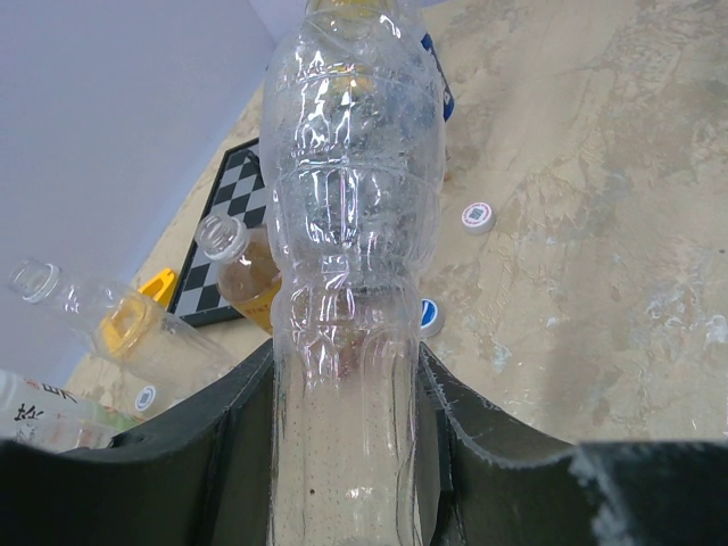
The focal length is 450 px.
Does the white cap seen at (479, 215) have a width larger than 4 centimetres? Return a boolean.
false
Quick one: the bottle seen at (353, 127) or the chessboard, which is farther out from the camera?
the chessboard
